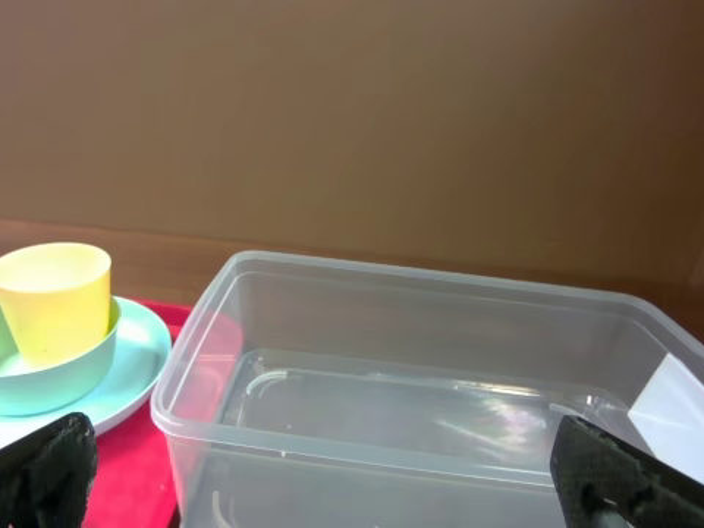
Can you tell if pixel (207,502) is closer to the camera than pixel (621,481)?

Nope.

Distance from camera: which is greater, pixel (682,231) or pixel (175,307)?

Pixel (682,231) is deeper.

the camera and pixel (512,367) less than 0.8 m apart?

Yep.

